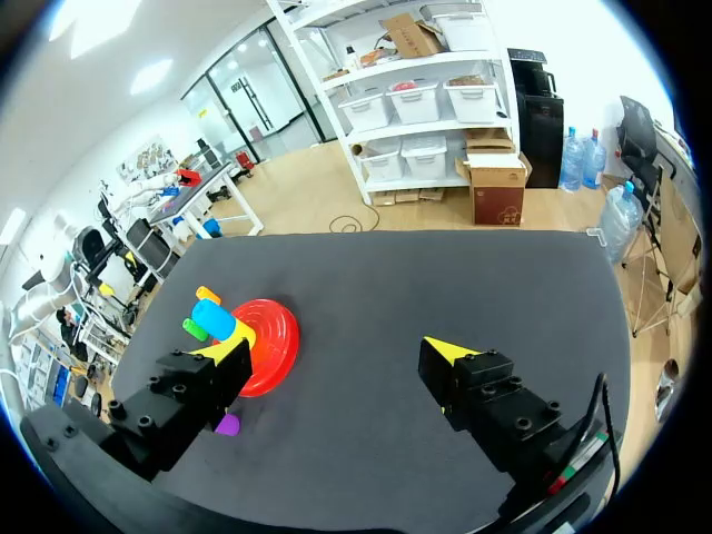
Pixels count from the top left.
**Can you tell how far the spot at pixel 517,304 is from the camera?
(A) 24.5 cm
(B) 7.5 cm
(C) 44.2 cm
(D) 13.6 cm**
(A) 24.5 cm

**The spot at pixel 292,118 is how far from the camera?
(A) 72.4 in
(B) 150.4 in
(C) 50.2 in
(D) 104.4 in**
(B) 150.4 in

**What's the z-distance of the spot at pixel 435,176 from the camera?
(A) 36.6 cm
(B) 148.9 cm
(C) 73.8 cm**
(B) 148.9 cm

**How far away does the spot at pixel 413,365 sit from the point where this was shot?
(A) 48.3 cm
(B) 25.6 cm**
(B) 25.6 cm

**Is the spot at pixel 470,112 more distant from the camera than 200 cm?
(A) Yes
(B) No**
(B) No

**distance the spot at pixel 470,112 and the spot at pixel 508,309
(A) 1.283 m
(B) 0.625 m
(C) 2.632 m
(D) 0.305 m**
(A) 1.283 m

